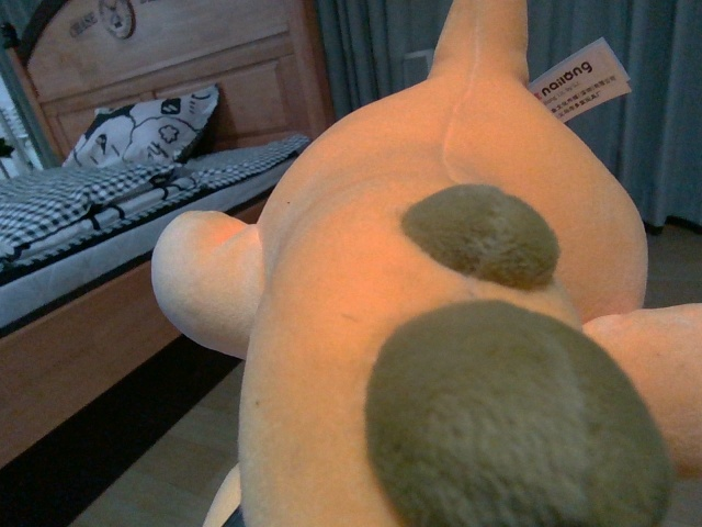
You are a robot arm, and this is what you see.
Question: I need to know which of the point at (246, 304) and the plush toy @ (439, 329) is farther from the camera.
Answer: point at (246, 304)

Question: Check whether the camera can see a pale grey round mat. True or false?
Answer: False.

